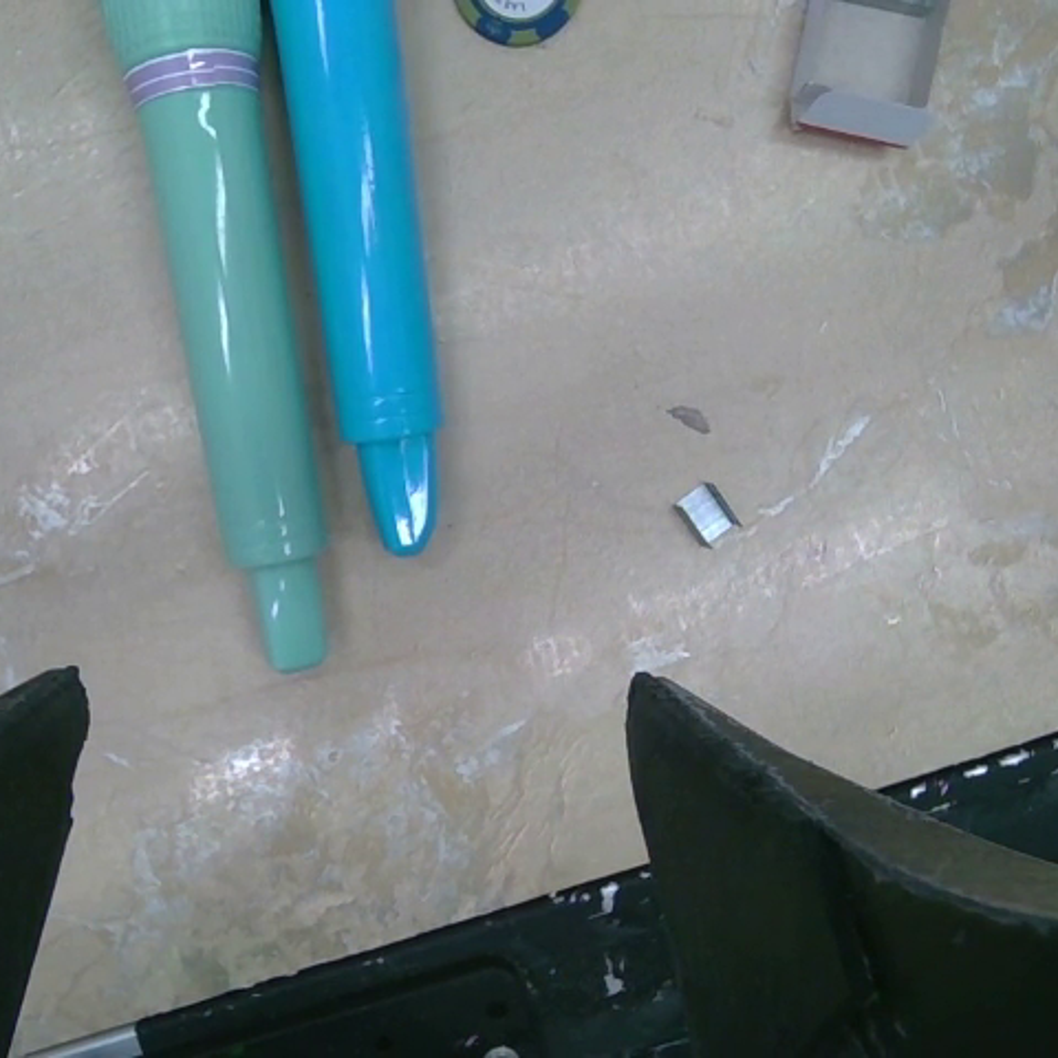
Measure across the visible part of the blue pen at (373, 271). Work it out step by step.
Real size ≈ 3.0 cm
Opposite edges: (317, 281), (423, 264)
Apparent size = sqrt((423 - 317)^2 + (281 - 264)^2) = 107 px
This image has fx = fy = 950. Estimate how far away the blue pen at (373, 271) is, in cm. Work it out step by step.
Depth = focal length * real size / apparent size = 950 * 3.0 / 107 = 26.6 cm
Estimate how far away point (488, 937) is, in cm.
32.2
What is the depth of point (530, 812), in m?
0.32
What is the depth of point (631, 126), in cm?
28.8
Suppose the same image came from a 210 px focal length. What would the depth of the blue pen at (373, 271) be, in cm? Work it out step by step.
Depth = focal length * real size / apparent size = 210 * 3.0 / 107 = 5.9 cm
